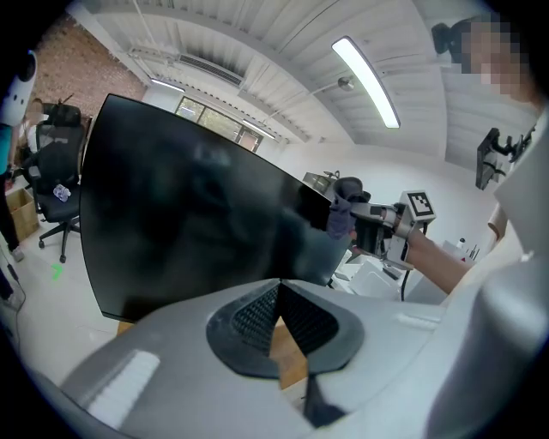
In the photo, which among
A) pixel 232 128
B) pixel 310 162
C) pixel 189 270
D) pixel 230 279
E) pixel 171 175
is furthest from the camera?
pixel 232 128

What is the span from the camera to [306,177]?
2650mm

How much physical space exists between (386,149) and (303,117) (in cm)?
203.2

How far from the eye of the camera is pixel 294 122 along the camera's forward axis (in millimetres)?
3113

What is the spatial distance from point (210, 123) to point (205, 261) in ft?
18.179

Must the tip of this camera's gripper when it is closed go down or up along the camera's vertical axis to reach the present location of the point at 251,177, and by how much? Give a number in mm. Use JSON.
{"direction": "up", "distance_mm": 107}

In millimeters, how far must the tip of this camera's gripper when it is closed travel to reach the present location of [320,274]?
298

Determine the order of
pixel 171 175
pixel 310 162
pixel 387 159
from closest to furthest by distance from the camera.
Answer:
pixel 171 175 < pixel 387 159 < pixel 310 162

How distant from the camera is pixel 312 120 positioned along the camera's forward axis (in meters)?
2.608

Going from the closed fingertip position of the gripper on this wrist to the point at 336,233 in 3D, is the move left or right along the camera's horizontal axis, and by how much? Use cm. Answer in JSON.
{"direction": "right", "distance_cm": 11.3}

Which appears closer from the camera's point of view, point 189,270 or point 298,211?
point 189,270

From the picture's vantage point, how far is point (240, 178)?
0.160m

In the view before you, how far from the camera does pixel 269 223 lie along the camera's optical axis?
20.5 centimetres

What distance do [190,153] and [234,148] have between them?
0.172 ft

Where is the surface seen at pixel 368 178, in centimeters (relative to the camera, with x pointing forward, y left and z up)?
(198.6, -165.0, 69.0)

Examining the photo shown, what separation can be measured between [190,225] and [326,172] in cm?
256.3

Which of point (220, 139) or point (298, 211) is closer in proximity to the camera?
point (220, 139)

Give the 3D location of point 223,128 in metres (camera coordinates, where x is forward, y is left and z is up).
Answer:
(4.073, 1.959, 3.320)

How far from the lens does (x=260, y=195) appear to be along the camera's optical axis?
0.181 m

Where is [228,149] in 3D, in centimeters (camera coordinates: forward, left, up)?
(14.1, 5.7, 8.2)

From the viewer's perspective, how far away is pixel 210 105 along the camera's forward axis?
3.459 meters

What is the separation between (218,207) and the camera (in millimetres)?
157

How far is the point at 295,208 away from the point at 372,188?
238.1cm

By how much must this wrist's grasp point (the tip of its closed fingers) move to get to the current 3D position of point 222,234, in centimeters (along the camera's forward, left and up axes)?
(6.1, 8.2, 2.9)

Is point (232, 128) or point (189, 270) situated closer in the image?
point (189, 270)

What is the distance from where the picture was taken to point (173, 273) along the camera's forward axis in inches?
5.87

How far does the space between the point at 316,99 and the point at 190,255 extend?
2.523 m
